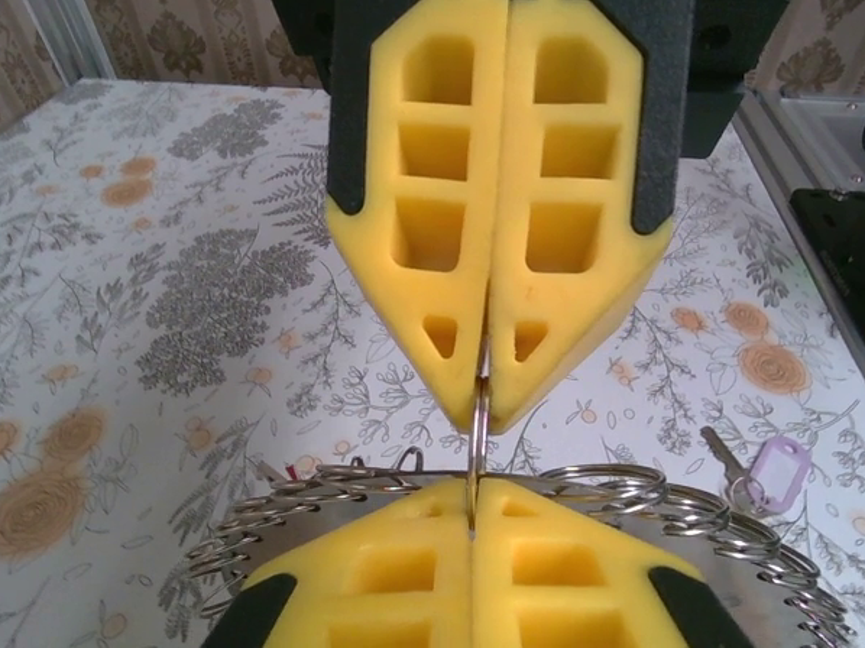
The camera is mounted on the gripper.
Prompt: Looking at this frame, should the TCP go left to align with the purple-tagged key at pixel 774,467?
Response: no

Prompt: How far must I push the gripper forward so the fingertips line up with the purple-tagged key at pixel 774,467 in cm?
Response: 15.1 cm

